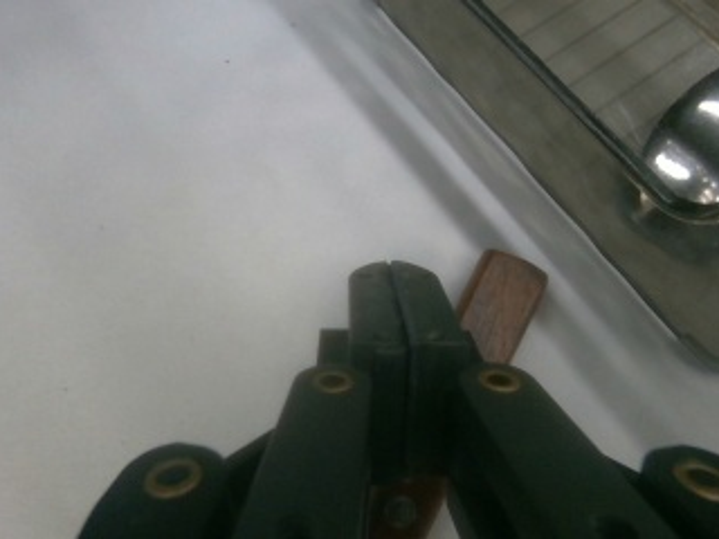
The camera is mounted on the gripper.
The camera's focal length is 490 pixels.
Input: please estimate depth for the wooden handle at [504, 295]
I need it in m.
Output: 0.110 m.
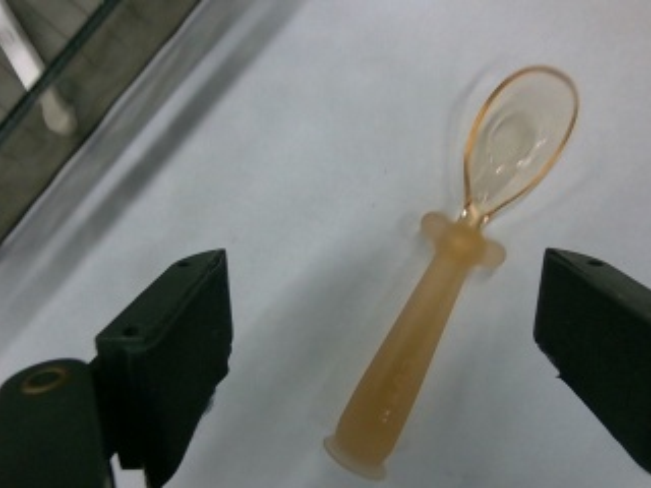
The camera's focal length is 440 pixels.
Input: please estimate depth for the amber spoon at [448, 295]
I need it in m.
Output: 0.138 m.
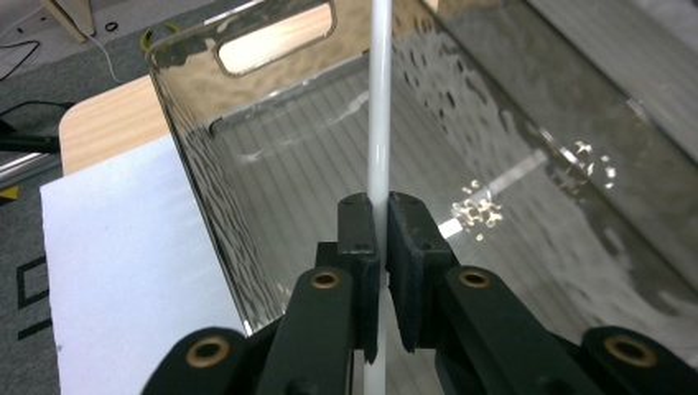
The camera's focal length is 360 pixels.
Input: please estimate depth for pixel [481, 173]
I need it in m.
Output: 0.225 m.
